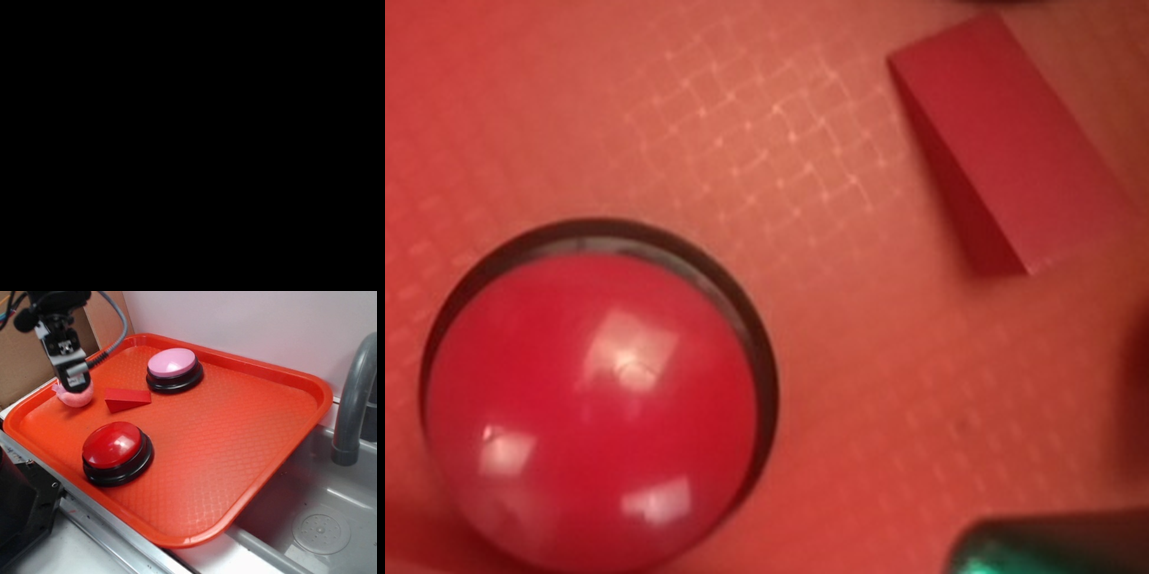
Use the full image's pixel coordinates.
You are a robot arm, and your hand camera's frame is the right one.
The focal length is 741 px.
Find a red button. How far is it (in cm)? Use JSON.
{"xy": [591, 405], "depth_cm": 14.6}
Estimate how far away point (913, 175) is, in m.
0.179
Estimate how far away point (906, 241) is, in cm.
18.1
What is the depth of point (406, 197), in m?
0.177
